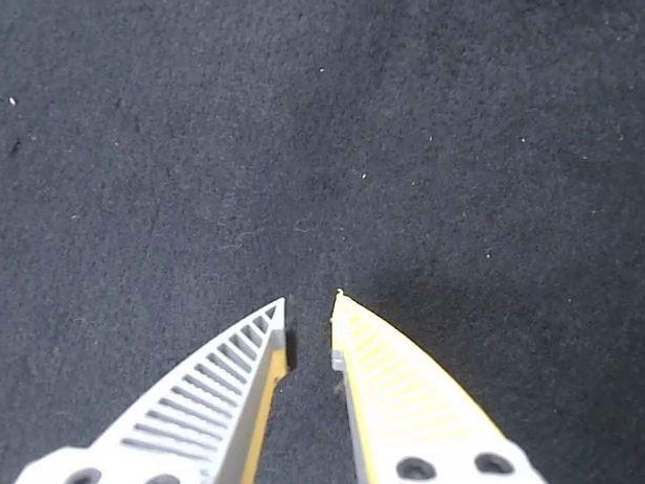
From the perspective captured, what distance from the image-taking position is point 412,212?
146 millimetres

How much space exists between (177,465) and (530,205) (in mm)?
116

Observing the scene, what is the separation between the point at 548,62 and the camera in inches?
5.54

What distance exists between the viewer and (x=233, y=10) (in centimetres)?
15.7

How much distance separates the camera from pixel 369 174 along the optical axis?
14.8 cm

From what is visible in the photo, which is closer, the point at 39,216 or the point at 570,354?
the point at 570,354

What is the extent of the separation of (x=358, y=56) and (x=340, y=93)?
13 millimetres

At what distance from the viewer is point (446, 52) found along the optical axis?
0.146 metres

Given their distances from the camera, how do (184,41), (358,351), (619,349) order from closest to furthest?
(358,351), (619,349), (184,41)

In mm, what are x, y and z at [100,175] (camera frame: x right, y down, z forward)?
(-76, -23, 163)

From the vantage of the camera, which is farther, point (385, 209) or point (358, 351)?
point (385, 209)

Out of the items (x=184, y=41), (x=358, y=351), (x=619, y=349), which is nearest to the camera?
(x=358, y=351)

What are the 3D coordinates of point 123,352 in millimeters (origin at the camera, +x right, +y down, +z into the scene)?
(-67, 37, 160)

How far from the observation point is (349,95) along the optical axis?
0.150m

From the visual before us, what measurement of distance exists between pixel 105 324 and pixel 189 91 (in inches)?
3.29

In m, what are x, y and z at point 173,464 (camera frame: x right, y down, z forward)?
(-0.023, 0.034, 0.072)

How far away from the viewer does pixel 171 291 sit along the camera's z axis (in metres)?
0.158

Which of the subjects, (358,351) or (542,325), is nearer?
(358,351)

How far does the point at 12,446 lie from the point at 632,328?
20.5 centimetres

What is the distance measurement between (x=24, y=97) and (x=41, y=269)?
6.1cm

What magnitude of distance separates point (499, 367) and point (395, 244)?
1.84 inches

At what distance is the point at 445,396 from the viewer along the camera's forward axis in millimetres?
88

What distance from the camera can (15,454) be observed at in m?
0.166
